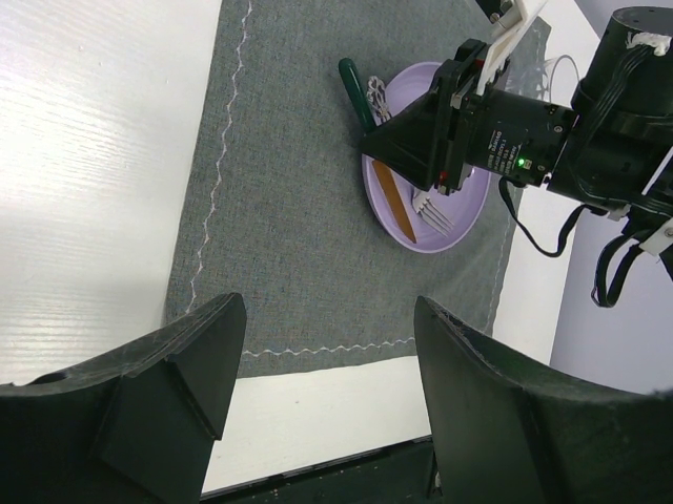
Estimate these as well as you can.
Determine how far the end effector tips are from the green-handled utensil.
27 cm
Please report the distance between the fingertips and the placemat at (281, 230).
22 cm
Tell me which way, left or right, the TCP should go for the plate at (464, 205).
Right
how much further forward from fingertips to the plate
29 cm
